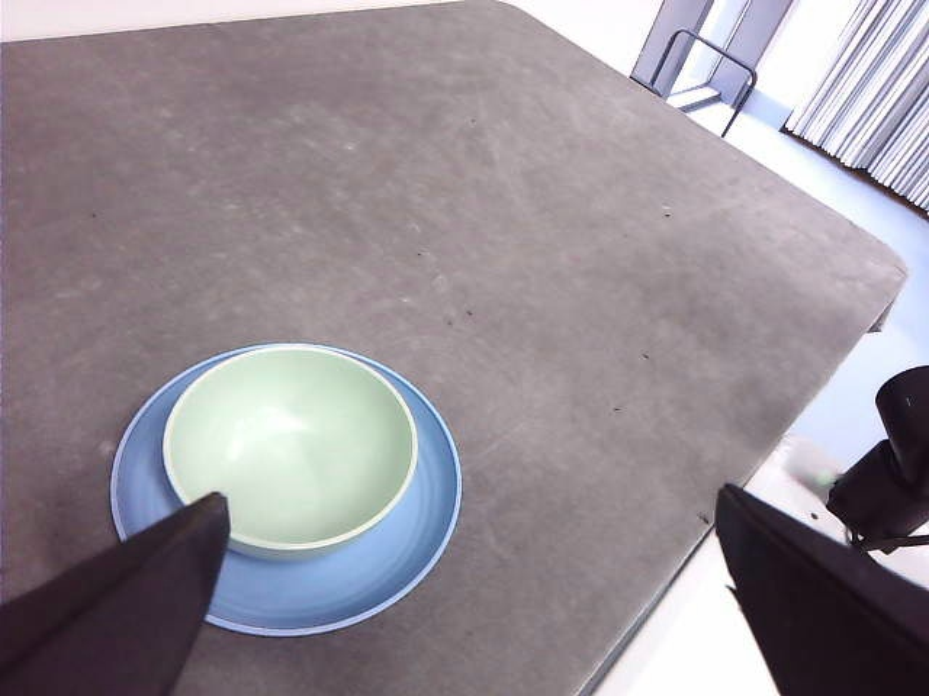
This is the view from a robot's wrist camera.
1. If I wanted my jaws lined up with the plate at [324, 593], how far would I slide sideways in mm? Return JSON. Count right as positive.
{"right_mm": -86}
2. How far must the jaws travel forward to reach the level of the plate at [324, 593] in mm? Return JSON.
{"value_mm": 195}
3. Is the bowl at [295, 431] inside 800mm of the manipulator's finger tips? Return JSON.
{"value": true}
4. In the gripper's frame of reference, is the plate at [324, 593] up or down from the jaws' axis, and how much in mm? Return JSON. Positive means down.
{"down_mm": 188}
